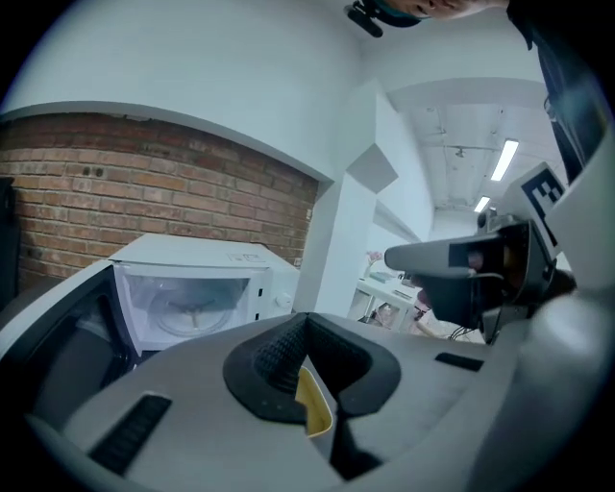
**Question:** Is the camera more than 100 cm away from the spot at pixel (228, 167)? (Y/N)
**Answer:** N

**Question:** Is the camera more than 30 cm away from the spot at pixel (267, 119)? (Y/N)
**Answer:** Y

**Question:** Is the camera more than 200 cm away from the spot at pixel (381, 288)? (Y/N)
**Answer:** N

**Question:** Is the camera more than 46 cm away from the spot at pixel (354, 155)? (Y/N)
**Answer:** Y

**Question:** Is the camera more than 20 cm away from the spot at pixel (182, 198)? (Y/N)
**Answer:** Y

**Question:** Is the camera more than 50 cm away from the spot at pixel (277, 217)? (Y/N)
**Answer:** Y

